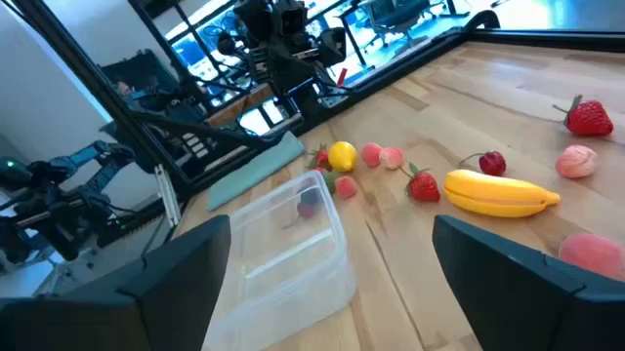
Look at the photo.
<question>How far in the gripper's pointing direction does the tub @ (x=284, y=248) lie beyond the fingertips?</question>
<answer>0.247 m</answer>
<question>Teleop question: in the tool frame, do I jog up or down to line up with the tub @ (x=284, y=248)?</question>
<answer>Down</answer>
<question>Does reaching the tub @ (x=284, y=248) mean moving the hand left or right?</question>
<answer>Left</answer>
